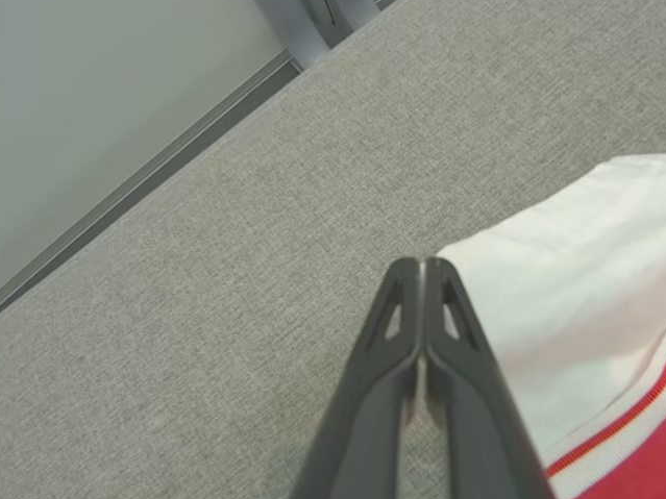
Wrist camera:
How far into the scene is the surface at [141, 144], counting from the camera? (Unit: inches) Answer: 23.0 in.
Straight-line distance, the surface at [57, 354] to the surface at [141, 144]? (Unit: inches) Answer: 15.4 in.
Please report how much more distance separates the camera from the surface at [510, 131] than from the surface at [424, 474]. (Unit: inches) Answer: 1.3 in.
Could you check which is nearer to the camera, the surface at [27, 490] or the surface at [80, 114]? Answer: The surface at [27, 490].
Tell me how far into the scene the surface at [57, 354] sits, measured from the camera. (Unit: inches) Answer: 9.4 in.
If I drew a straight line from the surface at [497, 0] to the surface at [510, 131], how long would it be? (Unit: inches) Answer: 2.9 in.
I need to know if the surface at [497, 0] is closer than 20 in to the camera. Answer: Yes.
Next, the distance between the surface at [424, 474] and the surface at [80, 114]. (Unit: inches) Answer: 19.1 in.
